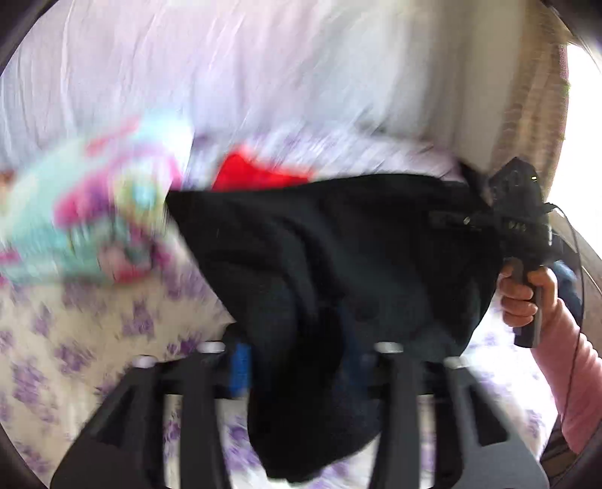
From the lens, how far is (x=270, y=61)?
1.488 ft

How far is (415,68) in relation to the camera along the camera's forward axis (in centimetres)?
54.6

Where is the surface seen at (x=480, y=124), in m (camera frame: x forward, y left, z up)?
(0.649, -0.770, 0.519)

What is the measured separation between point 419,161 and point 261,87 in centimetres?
57.4

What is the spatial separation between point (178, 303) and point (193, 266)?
0.07 m

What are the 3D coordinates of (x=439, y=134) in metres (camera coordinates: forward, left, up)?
(0.776, -0.607, 0.483)

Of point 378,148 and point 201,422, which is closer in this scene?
point 201,422

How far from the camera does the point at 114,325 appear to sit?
0.18 meters

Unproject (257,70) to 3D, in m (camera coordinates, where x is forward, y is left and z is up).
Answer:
(0.462, 0.105, 0.454)

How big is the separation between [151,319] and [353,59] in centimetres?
74.1

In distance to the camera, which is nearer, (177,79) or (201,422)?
(201,422)

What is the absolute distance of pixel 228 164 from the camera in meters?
0.48

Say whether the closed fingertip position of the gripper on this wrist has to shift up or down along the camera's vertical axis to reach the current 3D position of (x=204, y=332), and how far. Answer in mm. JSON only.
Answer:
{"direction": "down", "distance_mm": 53}

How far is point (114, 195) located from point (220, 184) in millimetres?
268

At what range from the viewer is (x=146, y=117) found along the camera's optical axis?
409 millimetres

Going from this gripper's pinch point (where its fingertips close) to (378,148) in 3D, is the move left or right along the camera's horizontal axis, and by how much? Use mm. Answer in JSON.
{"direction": "right", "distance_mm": 250}

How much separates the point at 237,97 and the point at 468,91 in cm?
96.1

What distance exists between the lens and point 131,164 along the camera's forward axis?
0.25m

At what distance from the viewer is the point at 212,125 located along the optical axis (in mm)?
530

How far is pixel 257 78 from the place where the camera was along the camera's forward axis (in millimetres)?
476

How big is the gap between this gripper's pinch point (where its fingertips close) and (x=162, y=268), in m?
0.21

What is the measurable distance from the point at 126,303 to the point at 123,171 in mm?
171

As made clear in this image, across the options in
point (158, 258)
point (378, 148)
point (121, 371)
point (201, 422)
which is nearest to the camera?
point (201, 422)

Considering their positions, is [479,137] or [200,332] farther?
[479,137]

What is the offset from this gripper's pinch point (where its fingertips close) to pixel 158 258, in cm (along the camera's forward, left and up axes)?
(12.3, 17.7, 2.0)

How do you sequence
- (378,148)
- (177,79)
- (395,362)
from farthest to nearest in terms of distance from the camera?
(378,148), (177,79), (395,362)

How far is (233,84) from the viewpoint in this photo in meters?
0.47
